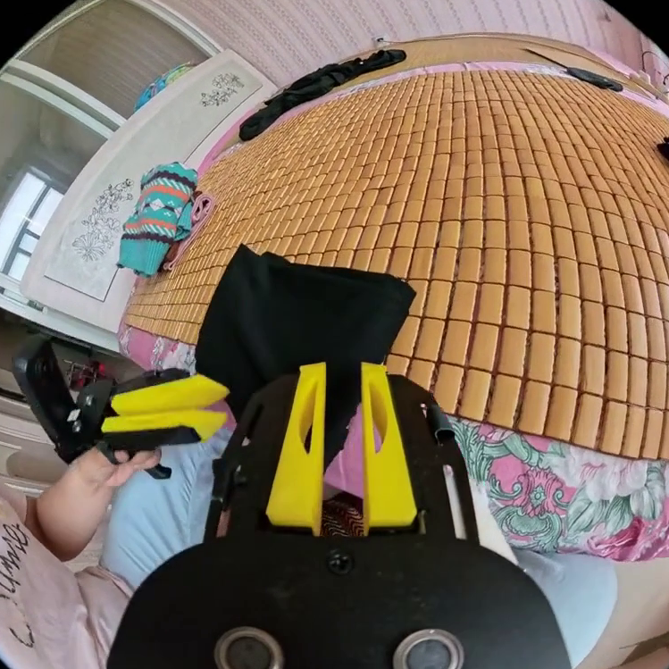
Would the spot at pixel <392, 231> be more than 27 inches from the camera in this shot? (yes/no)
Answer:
No
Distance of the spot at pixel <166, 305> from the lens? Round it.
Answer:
Around 25 inches
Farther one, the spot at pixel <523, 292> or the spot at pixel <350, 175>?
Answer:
The spot at pixel <350, 175>
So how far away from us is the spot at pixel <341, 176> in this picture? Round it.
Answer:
Around 17 inches
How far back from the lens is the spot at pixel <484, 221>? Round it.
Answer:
Around 10 inches
